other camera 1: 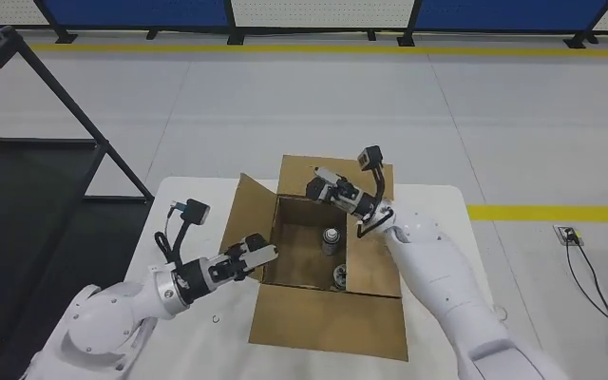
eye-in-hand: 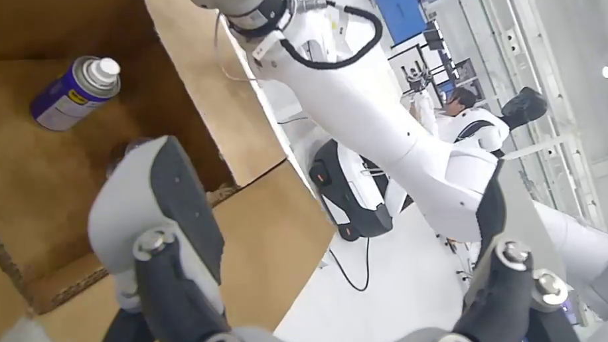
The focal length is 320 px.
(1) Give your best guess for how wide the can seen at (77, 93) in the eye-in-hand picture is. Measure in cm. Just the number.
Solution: 4.0
